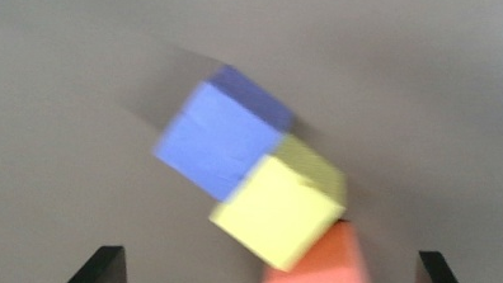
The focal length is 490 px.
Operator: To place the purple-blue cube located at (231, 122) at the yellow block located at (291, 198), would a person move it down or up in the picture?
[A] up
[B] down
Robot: B
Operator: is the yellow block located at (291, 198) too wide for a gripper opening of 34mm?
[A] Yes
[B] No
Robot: A
